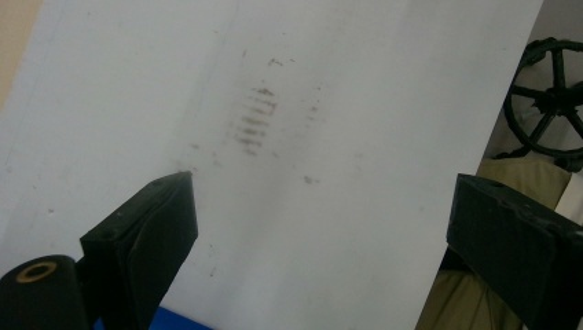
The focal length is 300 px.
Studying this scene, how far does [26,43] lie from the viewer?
1.069ft

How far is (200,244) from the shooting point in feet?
1.045

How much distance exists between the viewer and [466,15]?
1.036 ft

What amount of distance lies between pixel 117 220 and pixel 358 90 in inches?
11.33

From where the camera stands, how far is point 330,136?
317mm

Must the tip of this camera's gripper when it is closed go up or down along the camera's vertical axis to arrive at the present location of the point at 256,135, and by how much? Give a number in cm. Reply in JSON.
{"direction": "up", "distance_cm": 3.9}

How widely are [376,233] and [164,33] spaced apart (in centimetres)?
31.3

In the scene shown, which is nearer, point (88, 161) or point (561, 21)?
point (88, 161)

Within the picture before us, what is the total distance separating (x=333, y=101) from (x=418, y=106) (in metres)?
0.091

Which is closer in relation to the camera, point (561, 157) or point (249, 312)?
point (249, 312)

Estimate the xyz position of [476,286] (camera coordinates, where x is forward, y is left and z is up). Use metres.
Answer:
(0.466, -0.290, -0.191)

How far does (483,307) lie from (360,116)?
0.373 metres

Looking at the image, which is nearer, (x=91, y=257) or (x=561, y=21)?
(x=91, y=257)

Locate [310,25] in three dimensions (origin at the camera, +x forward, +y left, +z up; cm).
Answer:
(31.9, -1.9, 15.0)

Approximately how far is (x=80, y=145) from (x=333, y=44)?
295mm

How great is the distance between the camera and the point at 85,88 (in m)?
0.324

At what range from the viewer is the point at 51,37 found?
1.067 ft

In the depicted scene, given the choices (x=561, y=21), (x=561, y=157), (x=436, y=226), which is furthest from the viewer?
(x=561, y=21)

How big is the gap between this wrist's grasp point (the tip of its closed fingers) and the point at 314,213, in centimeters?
20.8

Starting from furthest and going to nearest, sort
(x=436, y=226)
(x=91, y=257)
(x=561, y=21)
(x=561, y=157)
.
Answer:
(x=561, y=21) > (x=561, y=157) > (x=436, y=226) > (x=91, y=257)

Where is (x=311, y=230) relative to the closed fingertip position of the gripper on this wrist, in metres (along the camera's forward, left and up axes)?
(0.203, -0.011, -0.061)

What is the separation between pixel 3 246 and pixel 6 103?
0.157m

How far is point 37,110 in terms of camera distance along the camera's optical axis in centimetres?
32.5

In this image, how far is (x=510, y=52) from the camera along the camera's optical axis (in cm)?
31.5

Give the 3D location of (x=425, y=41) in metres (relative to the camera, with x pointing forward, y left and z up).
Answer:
(0.316, -0.142, 0.132)

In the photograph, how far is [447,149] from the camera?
0.315 m

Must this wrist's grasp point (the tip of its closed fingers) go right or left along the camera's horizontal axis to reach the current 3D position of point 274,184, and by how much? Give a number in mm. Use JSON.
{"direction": "left", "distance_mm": 28}
